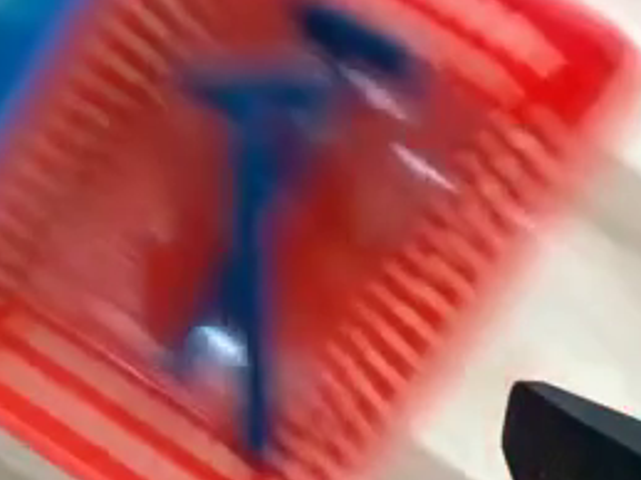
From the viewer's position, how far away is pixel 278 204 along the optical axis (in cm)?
23.8

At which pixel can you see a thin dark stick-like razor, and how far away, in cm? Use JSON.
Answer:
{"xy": [248, 258], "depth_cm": 23.9}

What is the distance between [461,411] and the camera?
24.9cm

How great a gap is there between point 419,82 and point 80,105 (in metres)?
0.095

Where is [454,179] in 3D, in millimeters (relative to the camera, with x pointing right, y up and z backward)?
(36, 17, -240)

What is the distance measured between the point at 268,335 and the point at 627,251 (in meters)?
0.105

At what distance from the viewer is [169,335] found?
0.787 ft

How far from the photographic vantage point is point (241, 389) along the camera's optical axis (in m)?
0.241

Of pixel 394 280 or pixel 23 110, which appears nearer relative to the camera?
pixel 23 110

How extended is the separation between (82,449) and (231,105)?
0.348 ft

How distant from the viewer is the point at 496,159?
220 millimetres

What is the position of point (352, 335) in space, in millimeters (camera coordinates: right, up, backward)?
(9, -28, -242)

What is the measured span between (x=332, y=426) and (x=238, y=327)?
0.134 feet

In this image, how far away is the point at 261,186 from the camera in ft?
0.779

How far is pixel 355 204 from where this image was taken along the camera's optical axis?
240 mm

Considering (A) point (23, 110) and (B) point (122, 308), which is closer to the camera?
(A) point (23, 110)

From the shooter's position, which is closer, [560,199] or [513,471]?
[513,471]

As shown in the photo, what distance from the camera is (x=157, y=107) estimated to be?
235 mm
